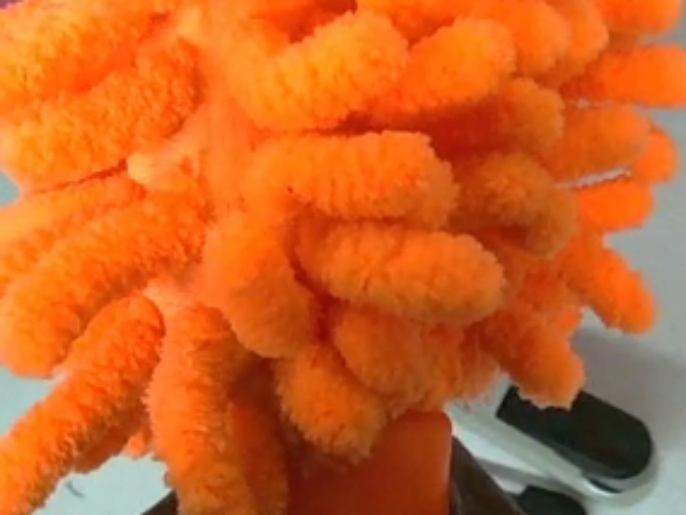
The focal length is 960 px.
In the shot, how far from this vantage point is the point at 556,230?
101 mm

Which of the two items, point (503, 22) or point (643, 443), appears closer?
point (503, 22)

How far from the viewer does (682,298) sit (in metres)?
0.44

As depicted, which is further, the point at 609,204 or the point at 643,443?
the point at 643,443

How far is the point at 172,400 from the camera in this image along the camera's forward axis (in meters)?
0.09

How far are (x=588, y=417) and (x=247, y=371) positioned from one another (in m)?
0.31

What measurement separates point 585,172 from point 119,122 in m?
0.05

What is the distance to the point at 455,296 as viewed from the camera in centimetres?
8.6

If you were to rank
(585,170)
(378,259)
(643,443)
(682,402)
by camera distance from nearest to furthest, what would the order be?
(378,259) < (585,170) < (643,443) < (682,402)

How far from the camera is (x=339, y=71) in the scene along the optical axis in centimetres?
8.6

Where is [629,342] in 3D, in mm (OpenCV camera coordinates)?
(134, 40, 442)

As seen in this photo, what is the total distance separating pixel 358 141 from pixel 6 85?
0.04 m

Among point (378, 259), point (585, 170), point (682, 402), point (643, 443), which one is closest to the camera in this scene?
point (378, 259)

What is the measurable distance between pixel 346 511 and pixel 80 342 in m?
0.03

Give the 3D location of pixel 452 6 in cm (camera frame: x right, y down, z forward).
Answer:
(1.1, -2.4, 9.4)

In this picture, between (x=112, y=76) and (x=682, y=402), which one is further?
(x=682, y=402)

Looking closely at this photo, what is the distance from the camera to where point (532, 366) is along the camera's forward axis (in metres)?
0.11

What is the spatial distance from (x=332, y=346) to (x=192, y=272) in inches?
0.64

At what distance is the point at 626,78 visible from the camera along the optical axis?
11.5 cm

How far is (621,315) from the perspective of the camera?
0.387 feet

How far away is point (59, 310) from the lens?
0.09 m

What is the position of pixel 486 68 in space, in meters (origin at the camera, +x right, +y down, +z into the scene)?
(0.013, -0.017, 0.090)

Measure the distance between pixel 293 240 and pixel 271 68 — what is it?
16 millimetres
